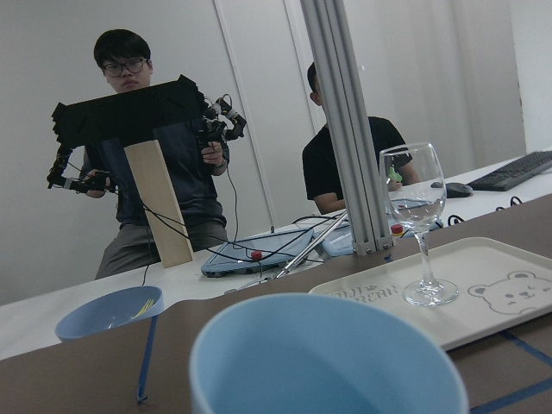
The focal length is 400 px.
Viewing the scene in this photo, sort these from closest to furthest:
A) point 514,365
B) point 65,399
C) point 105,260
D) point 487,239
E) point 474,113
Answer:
1. point 514,365
2. point 65,399
3. point 487,239
4. point 105,260
5. point 474,113

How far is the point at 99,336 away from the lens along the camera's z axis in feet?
2.103

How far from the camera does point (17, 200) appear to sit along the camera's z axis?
7.511 ft

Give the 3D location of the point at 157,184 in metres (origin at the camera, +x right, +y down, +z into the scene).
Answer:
(-0.361, -0.076, 1.216)

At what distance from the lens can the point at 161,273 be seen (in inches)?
47.45

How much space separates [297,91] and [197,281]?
1.814 meters

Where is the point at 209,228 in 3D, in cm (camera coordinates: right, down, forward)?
(-26.5, 7.8, 158.3)

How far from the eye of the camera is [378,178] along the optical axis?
689mm

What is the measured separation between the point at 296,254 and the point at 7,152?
202.4cm

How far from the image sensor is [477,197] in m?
1.214

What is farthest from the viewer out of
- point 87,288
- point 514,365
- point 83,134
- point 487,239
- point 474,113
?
point 474,113

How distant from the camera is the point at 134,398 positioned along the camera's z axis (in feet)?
1.522

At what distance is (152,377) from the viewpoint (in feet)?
1.629

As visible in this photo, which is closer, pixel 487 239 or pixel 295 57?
pixel 487 239

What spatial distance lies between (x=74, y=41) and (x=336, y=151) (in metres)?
2.162

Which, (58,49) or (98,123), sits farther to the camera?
(58,49)

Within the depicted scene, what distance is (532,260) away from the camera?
0.550 meters

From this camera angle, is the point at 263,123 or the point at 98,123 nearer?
the point at 98,123

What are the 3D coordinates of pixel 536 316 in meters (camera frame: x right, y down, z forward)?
(0.278, 0.114, 0.427)

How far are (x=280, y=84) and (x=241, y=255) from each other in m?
1.709

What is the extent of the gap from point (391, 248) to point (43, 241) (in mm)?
2287

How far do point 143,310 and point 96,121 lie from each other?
60.8cm

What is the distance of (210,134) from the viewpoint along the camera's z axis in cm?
136.8
